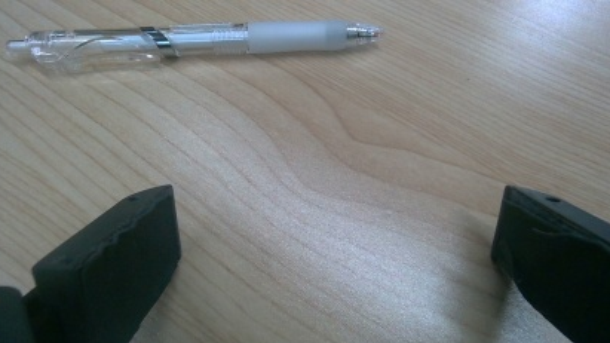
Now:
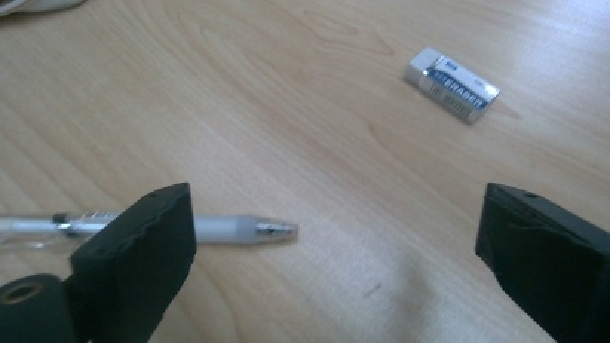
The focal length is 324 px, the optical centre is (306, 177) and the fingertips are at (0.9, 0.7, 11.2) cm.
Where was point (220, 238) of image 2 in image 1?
[308, 45]
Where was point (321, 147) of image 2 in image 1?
out of view
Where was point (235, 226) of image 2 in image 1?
[324, 30]
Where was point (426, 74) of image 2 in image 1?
out of view
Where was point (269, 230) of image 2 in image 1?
[357, 33]
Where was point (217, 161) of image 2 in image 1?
out of view
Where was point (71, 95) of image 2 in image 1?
out of view
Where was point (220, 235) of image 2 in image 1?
[309, 41]
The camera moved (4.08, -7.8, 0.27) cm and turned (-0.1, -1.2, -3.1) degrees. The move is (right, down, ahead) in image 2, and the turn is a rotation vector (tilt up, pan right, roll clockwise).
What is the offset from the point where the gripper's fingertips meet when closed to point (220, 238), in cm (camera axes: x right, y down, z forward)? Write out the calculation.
Same point in image 1: (308, 45)
Lens distortion: small
With the camera's turn undone = (308, 45) rotated by (0.1, 1.2, 3.1) degrees = (322, 45)
Disparity in y = 45 - 238 = -193 px
Pixels from centre = 45 - 177 = -132 px
Depth = (focal length × move down - pixels from centre × move ahead) / disparity = (324 × (-7.8) - (-132) × 0.27) / (-193) = (-2527.2 - (-35.64)) / (-193) = -2491.56 / (-193) = 12.9 cm
Right of the camera = (x - centre x) × depth / focal length = (220 - 306) × 12.9 / 324 = -3.4 cm
Down from the camera = (y - centre y) × depth / focal length = (238 - 177) × 12.9 / 324 = 2.4 cm
Offset = (right, down, depth) - fingertips = (-3.4, 2.4, 12.9) - (0.9, 0.7, 11.2) = (-4.3, 1.7, 1.7) cm
Between the fingers? no
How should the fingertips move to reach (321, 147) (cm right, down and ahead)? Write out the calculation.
Same point in image 1: out of view, so can't triangulate
Depth by eye ≈ 15.2 cm
Right of the camera = (x - centre x) × depth / focal length = (321 - 306) × 15.2 / 324 = 0.7 cm
Down from the camera = (y - centre y) × depth / focal length = (147 - 177) × 15.2 / 324 = -1.4 cm
Offset = (right, down, depth) - fingertips = (0.7, -1.4, 15.2) - (0.9, 0.7, 11.2) = (-0.2, -2.1, 4.0) cm
Between the fingers? no
